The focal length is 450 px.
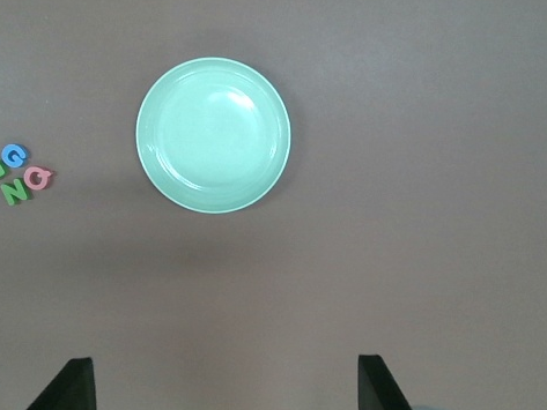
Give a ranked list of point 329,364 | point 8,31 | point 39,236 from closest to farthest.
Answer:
point 8,31, point 39,236, point 329,364

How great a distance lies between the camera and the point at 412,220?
2.033 ft

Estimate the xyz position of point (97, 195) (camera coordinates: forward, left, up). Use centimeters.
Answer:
(60.7, 24.3, 1.3)

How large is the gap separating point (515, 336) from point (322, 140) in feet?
1.315

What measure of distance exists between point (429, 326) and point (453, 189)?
0.200 metres

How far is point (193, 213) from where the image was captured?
614 millimetres

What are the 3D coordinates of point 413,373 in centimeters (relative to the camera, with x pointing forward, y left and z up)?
(66.5, -20.5, -24.8)

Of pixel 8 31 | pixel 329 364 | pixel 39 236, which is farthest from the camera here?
pixel 329 364

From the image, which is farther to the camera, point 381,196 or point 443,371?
point 443,371

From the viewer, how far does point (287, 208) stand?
61.5 cm

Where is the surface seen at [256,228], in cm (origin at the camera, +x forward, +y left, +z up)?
(61.9, 2.4, -3.2)

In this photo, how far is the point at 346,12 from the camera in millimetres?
565

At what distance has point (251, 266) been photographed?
63.0 cm

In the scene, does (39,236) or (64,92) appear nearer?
(64,92)

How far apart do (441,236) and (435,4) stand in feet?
0.995

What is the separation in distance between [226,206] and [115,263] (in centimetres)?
18.5

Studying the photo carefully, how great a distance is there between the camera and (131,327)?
0.646 m

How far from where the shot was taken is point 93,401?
15.0 cm

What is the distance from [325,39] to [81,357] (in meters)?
0.569

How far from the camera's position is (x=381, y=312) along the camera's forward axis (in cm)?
64.6

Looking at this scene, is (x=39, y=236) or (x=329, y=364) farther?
(x=329, y=364)

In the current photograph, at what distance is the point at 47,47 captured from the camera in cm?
56.8

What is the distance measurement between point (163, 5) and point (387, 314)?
0.519 meters
